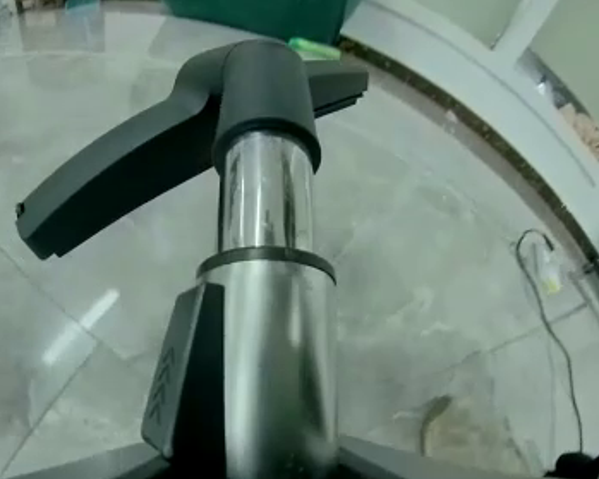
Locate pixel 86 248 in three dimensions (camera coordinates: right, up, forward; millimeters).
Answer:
(-214, 2, 215)

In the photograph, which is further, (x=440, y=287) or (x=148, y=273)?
(x=440, y=287)

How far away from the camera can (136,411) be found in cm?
14.6

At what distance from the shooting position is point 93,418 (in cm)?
12.8

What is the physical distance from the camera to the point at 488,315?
1.288ft

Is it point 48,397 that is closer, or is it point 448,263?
point 48,397

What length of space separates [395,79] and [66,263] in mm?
1771

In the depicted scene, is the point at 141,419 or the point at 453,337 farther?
the point at 453,337

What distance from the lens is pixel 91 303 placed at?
0.605ft

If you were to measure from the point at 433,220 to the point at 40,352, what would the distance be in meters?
0.60

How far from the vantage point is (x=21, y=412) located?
0.10 meters

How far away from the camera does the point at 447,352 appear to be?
30.3 cm

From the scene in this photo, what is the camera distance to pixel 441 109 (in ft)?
4.79

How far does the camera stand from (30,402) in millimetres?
111

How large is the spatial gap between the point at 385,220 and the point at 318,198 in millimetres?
116

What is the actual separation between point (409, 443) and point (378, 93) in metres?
1.14

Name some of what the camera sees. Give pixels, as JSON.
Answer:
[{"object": "chrome wand", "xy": [268, 285]}]

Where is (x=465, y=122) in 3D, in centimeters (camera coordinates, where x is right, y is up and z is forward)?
(97.1, 71.4, 144.4)
